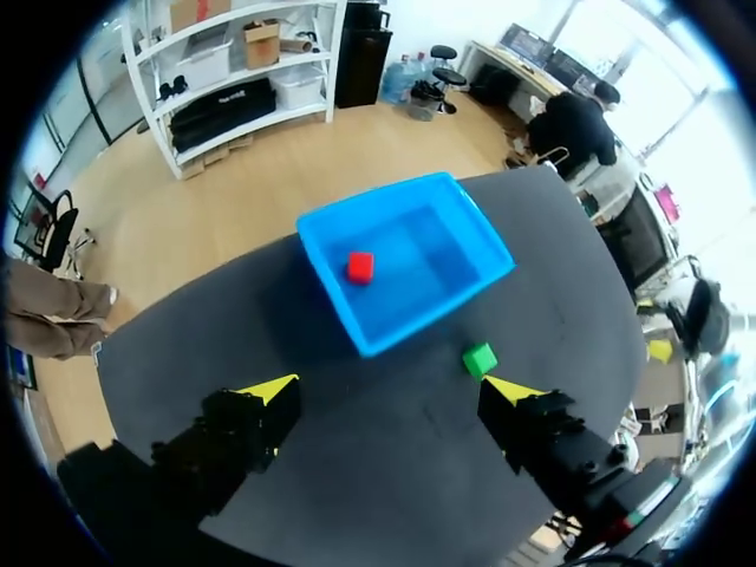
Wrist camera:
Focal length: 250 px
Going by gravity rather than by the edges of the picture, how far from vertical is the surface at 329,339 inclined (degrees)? 90°
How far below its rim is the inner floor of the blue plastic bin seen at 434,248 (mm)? 70 mm
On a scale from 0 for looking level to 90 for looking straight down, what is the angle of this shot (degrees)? 67°
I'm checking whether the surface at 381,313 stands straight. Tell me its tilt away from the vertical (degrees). 89°
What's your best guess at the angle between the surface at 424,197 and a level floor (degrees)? 87°
